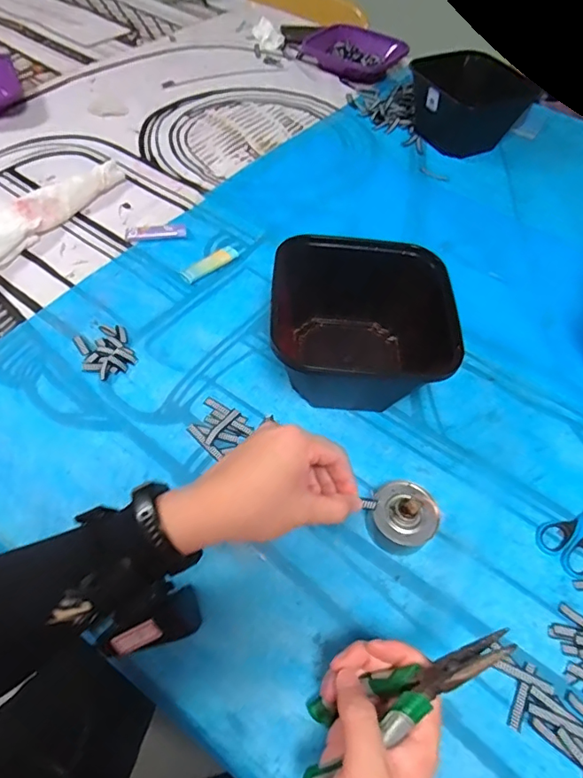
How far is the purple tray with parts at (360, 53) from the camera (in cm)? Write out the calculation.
Edge pixels: (305, 39), (393, 66)
Physical span: about 19.8 cm
Span in the image = sqrt((393 - 305)^2 + (66 - 39)^2) = 92 px
Focal length: about 510 px
Distance from the camera = focal length * physical span / span in the image = 510 * 19.8 / 92 = 109.8 cm
